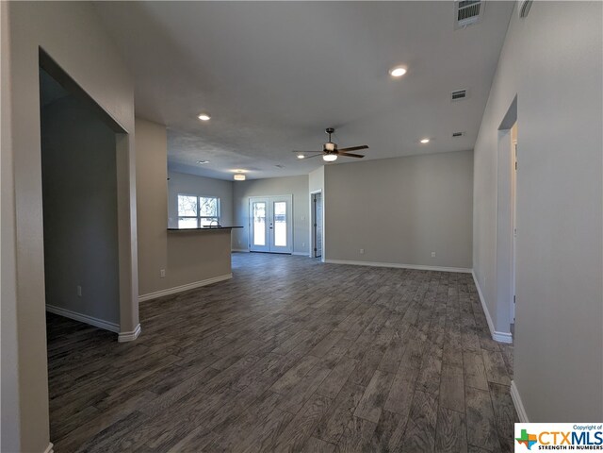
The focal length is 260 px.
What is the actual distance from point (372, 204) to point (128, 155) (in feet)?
18.2

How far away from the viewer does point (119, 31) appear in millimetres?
2152

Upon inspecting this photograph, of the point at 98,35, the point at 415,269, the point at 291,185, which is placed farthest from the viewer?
the point at 291,185

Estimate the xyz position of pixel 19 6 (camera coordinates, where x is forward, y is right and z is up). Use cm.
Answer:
(119, -129, 101)

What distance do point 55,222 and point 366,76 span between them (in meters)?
4.15

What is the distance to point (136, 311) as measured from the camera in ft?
9.04

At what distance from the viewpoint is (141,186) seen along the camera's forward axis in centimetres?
390

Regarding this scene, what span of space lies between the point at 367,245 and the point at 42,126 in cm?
649

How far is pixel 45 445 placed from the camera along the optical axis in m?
1.31

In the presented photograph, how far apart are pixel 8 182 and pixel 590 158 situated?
2.28 meters

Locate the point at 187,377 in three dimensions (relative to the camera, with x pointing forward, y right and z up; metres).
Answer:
(2.00, -0.87, -1.16)

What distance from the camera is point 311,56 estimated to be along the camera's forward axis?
2.46 meters

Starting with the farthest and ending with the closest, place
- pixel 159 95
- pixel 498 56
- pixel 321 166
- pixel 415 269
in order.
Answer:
1. pixel 321 166
2. pixel 415 269
3. pixel 159 95
4. pixel 498 56

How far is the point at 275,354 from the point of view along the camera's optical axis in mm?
2367

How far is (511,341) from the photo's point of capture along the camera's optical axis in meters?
2.56

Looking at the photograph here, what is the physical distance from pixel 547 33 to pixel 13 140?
99.6 inches

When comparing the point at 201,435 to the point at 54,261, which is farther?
the point at 54,261

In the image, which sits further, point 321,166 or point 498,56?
point 321,166

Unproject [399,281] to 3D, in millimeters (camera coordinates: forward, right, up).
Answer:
(5113, 1913, -1081)

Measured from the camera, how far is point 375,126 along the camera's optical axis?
4395 mm

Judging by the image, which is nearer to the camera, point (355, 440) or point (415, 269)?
point (355, 440)

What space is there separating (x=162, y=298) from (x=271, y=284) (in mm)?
1867

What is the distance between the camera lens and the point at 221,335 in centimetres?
276
